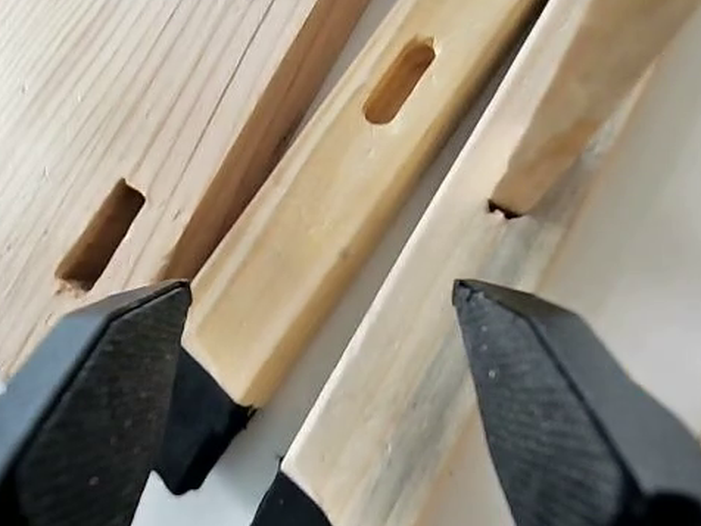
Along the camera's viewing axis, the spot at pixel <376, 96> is 14.4 cm out.
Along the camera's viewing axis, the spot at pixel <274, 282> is 12.8 cm out.
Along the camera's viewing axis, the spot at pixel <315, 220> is 13.2 cm out.
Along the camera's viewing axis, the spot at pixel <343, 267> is 12.9 cm out.
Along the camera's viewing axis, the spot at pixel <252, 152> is 14.9 cm out.
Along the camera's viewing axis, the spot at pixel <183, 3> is 16.1 cm out.
